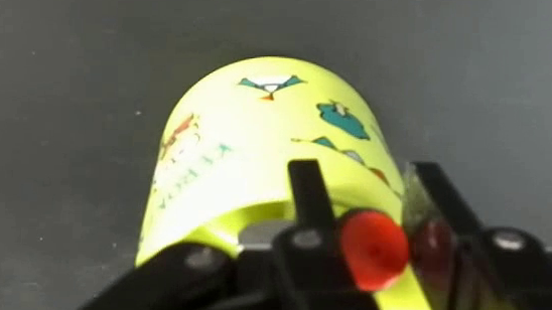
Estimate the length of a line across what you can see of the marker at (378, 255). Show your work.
Real span ≈ 1.8 cm
Edge pixels: (359, 210), (391, 284)
Span in the image = sqrt((391 - 359)^2 + (284 - 210)^2) = 81 px
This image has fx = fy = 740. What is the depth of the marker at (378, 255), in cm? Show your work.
Distance from the camera = focal length * real span / span in the image = 740 * 1.8 / 81 = 16.4 cm
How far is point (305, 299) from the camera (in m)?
0.103
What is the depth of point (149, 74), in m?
0.275
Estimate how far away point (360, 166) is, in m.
0.204
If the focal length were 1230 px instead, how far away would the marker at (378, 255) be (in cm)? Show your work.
Distance from the camera = focal length * real span / span in the image = 1230 * 1.8 / 81 = 27.3 cm
